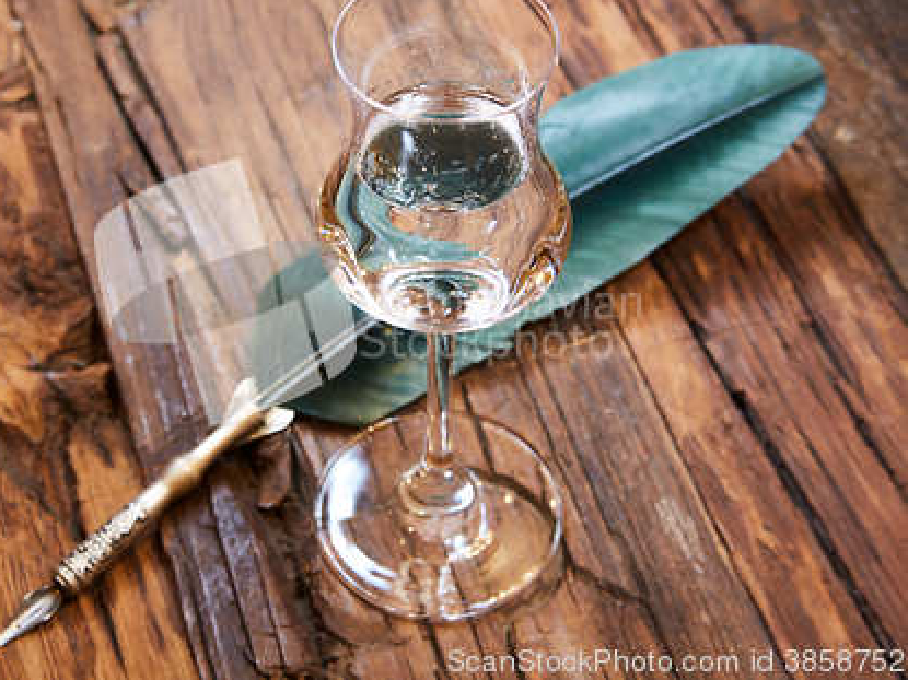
What would you say the width of the clear liquid in glass near [443, 213] is? Reply in plain English.
That'd be about 5.7 cm.
Does the glass foot near [447, 541] surpass 3 cm in width? (yes/no)
Yes
Where along the depth axis is the grappa glass near [440, 274], counting from the camera? Reply in plain English.
45.4 cm from the camera.
